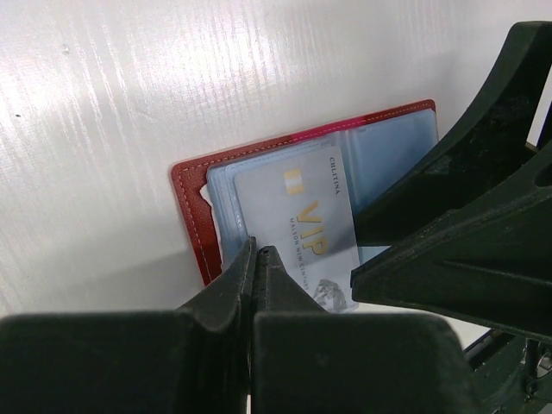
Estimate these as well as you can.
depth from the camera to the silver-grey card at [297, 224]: 16 centimeters
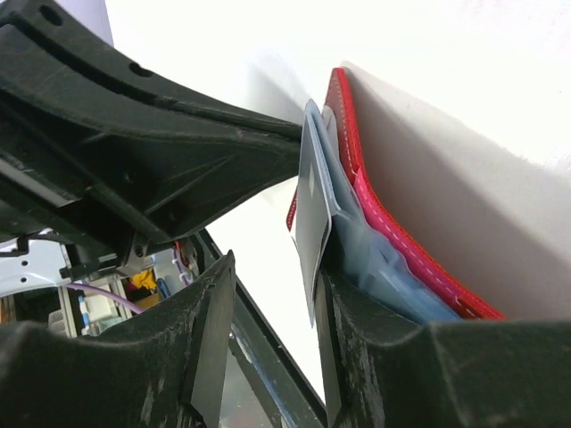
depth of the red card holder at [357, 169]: 12 centimeters
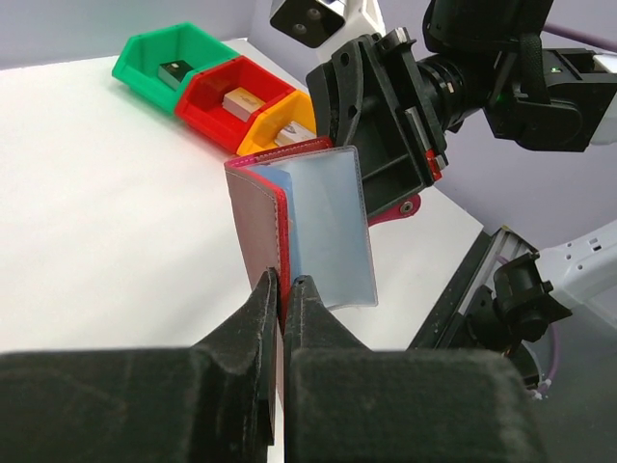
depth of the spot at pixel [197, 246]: 48 centimeters
